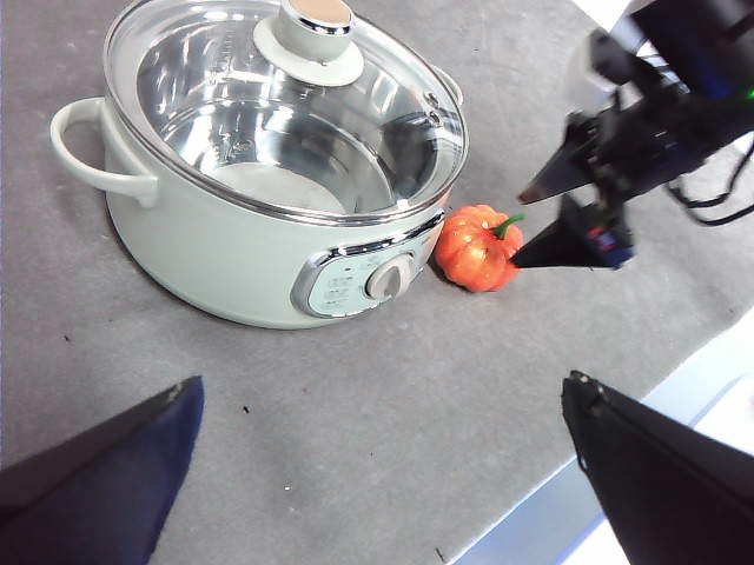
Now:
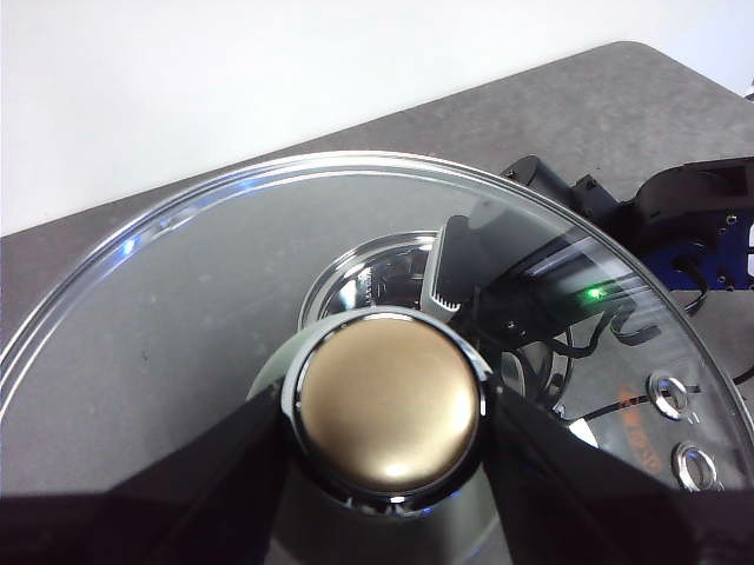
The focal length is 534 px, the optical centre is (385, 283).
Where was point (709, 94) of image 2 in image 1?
[580, 16]
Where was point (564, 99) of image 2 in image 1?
out of view
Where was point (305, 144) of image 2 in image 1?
out of view
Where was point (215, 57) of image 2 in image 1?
out of view
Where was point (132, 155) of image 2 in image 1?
out of view
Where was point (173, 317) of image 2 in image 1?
out of view
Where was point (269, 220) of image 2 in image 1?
out of view
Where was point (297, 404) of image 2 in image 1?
moved
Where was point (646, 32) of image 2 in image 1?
out of view
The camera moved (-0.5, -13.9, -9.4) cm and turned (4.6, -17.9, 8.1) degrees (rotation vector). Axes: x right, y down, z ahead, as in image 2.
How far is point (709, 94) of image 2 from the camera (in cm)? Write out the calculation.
Same point in image 1: (580, 16)
Lens distortion: small
Corrected for the turn = (580, 16) rotated by (-4.6, 17.9, -8.1) degrees = (741, -12)
Shift in y = -12 − 94 = -106 px
Pixels from centre = -12 − 283 = -295 px
Depth = (focal length × move down − pixels from centre × move ahead) ÷ shift = (534 × (-13.9) − (-295) × (-9.4)) ÷ (-106) = (-7422.6 − 2773) ÷ (-106) = -10195.6 ÷ (-106) = 96.2 cm
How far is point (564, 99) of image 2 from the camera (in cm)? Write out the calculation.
Same point in image 1: out of view, so can't triangulate
Depth ≈ 95.9 cm
